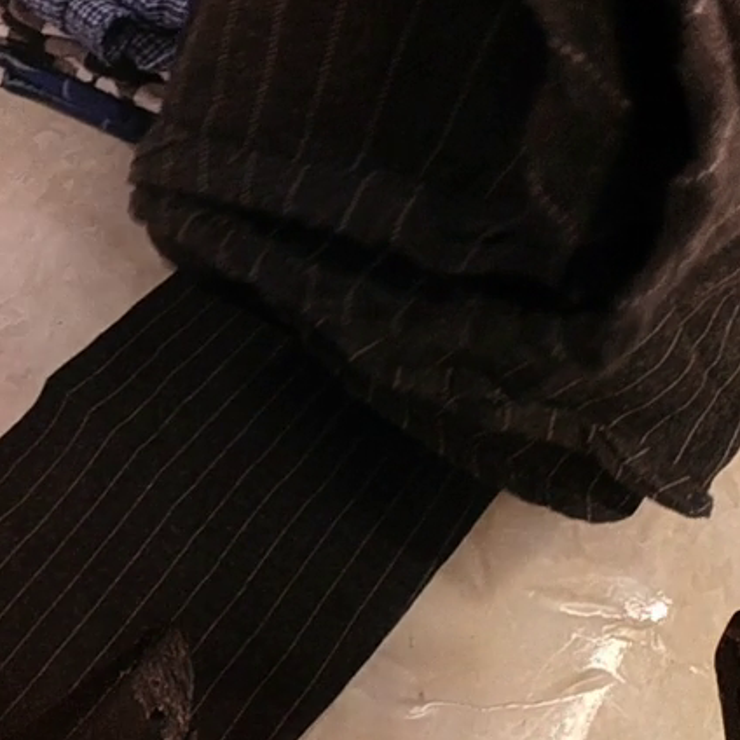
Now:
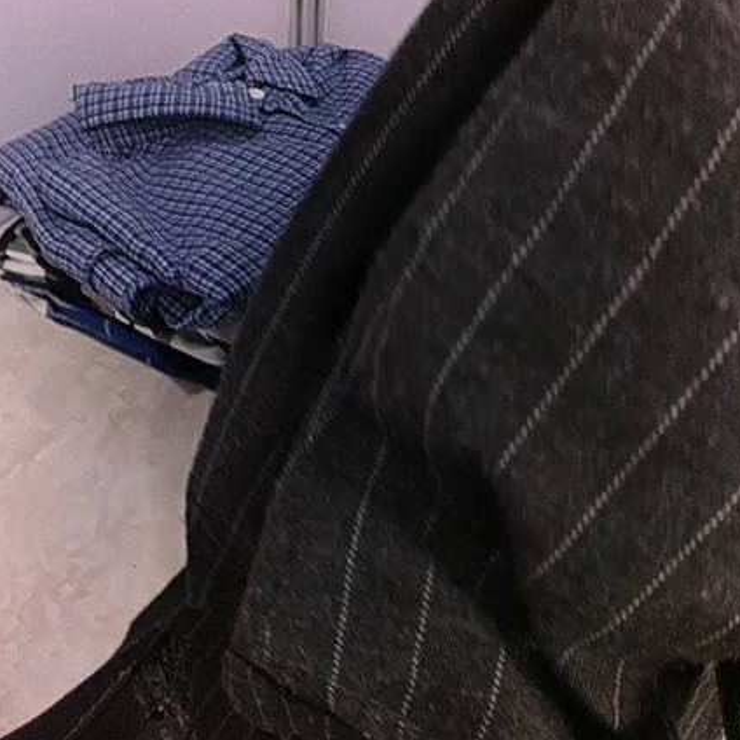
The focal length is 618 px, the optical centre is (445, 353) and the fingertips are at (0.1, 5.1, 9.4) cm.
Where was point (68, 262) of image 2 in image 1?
out of view
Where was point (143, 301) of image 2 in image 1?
[116, 41]
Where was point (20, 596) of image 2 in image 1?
out of view
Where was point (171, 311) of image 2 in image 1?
[144, 53]
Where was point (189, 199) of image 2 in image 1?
out of view
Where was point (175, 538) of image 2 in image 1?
[109, 295]
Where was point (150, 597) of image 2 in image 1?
[72, 354]
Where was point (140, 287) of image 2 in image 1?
[118, 16]
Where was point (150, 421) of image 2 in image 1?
[97, 183]
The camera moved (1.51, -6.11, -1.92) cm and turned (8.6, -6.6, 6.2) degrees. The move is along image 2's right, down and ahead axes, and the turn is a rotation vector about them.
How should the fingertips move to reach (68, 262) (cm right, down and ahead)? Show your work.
Same point in image 1: out of view, so can't triangulate
Depth by eye ≈ 26.3 cm
Right of the camera ≈ -18.5 cm
Down from the camera ≈ -4.5 cm
Offset = (right, down, depth) − fingertips = (-18.5, -4.5, 26.3) − (0.1, 5.1, 9.4) = (-18.6, -9.6, 16.9) cm
Between the fingers? no
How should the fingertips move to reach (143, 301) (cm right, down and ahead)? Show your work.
Same point in image 1: (116, 41)
Lens distortion: too large to triangulate
Depth by eye ≈ 26.5 cm
Right of the camera ≈ -14.1 cm
Down from the camera ≈ -2.5 cm
Offset = (right, down, depth) − fingertips = (-14.1, -2.5, 26.5) − (0.1, 5.1, 9.4) = (-14.2, -7.6, 17.1) cm
Between the fingers? no
